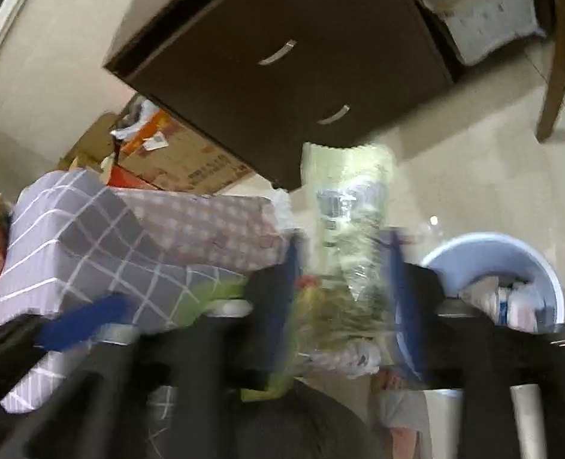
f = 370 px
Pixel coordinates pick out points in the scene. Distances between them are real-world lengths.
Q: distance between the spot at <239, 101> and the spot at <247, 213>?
33.8 cm
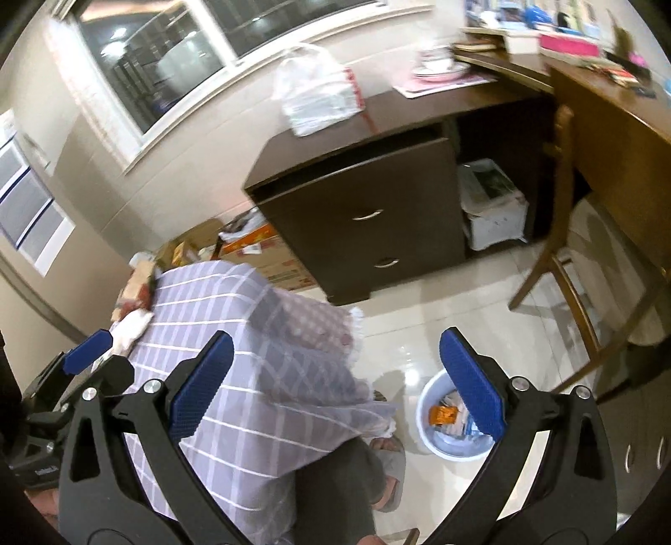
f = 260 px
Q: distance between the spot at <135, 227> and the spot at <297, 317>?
155.9 cm
